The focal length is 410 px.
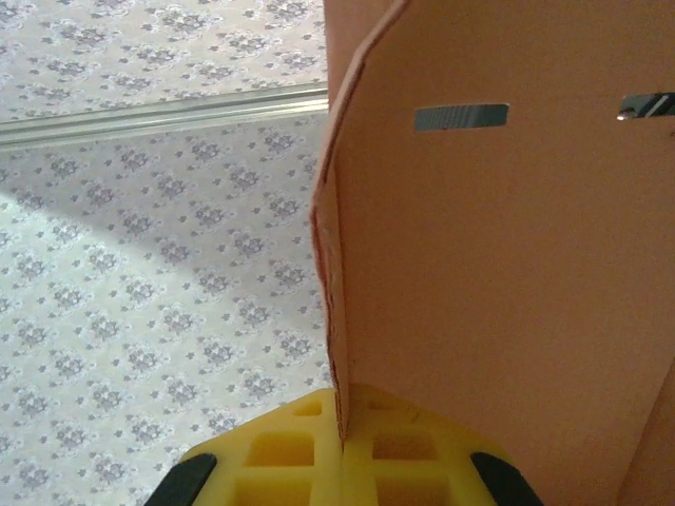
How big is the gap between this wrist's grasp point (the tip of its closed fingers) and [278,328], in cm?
60.0

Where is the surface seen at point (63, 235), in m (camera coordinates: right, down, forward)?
(-0.484, -0.031, 0.717)

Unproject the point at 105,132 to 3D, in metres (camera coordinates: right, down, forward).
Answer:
(-0.413, -0.215, 0.724)

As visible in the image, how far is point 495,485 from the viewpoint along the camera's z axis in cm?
5.6

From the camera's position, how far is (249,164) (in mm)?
713

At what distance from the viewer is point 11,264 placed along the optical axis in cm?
71.7

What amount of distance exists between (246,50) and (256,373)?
49.4 centimetres

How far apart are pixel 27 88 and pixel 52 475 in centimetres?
62.0

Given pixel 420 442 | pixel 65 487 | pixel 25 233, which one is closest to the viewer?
pixel 420 442

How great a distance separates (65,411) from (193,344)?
9.59 inches

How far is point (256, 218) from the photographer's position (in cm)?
70.2

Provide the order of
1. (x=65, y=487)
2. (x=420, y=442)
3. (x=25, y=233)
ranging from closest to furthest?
(x=420, y=442) < (x=65, y=487) < (x=25, y=233)

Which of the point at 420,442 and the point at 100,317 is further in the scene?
the point at 100,317

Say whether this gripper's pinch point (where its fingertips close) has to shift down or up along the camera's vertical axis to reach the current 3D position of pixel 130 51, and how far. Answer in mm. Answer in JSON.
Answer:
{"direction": "up", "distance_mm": 312}

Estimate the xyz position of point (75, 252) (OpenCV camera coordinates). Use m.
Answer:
(-0.460, -0.002, 0.713)

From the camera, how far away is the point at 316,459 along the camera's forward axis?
65mm

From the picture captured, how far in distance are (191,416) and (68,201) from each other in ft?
1.43

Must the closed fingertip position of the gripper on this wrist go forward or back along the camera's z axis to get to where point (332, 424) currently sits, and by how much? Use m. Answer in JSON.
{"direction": "back", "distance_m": 0.020}

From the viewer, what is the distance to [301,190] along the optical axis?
0.70m

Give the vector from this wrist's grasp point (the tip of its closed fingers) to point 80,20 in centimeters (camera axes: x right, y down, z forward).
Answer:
(-31.3, -31.7, 39.9)

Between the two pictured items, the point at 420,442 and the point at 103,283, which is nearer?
the point at 420,442

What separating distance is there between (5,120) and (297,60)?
525mm

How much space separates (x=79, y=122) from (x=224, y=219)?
1.010ft

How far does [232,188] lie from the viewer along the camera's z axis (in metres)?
0.71

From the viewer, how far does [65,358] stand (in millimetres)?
692

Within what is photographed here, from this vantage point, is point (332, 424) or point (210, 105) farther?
point (210, 105)

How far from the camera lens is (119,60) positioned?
0.57 meters
